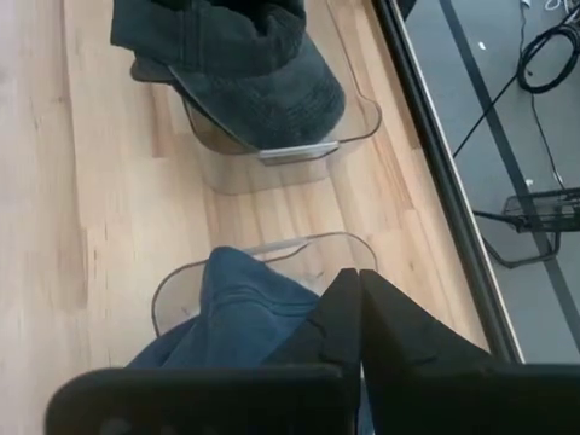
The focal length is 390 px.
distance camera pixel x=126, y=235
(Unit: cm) About 38.3 cm
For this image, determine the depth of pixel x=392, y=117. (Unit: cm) About 49.4 cm
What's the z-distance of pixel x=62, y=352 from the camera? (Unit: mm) About 341 mm
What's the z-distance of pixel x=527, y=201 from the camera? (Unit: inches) About 53.7 in
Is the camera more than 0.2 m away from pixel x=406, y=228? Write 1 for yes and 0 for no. 1
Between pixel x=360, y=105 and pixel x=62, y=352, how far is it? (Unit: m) About 0.405 m
